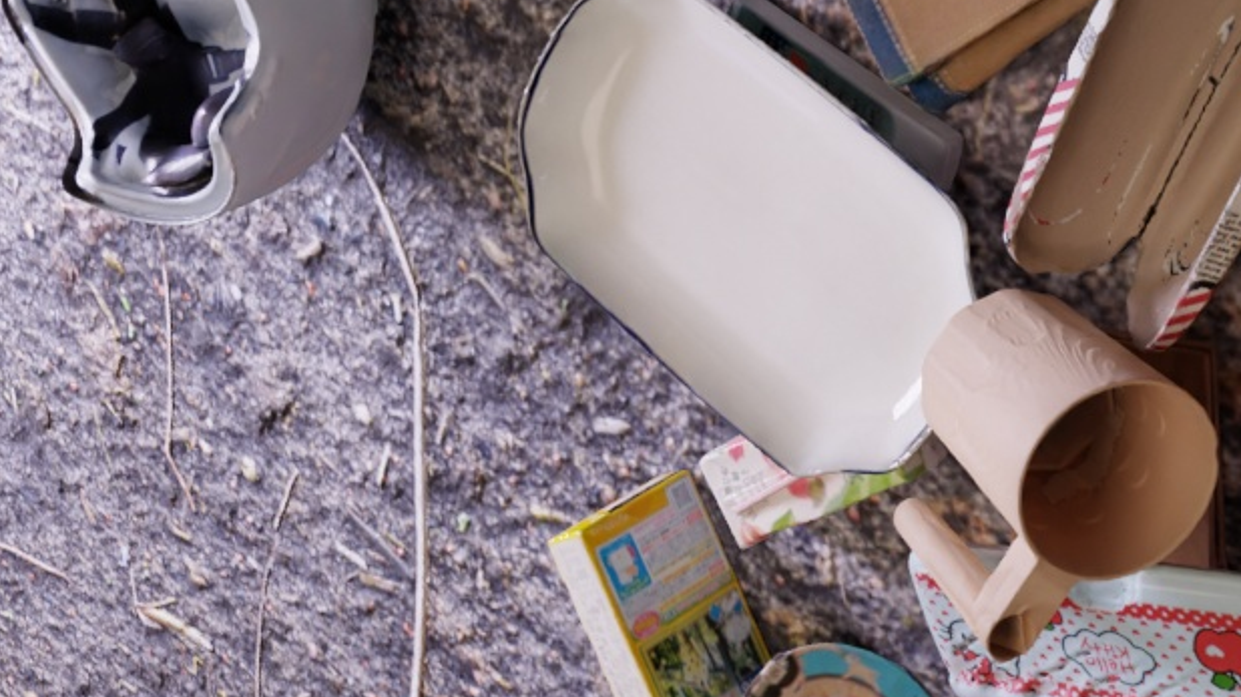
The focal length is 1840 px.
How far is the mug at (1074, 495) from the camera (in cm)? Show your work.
Edge pixels: (956, 312), (1149, 566)
True size ≈ 12.7 cm
Size in the image = √((1149 - 956)² + (566 - 312)²) = 319 px
Depth = focal length · true size / size in the image = 1840 · 12.7 / 319 = 73.3 cm
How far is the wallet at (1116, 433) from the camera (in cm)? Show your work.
Edge pixels: (1076, 318), (1078, 577)
True size ≈ 11.3 cm
Size in the image = √((1078 - 1076)² + (577 - 318)²) = 259 px
Depth = focal length · true size / size in the image = 1840 · 11.3 / 259 = 80.3 cm
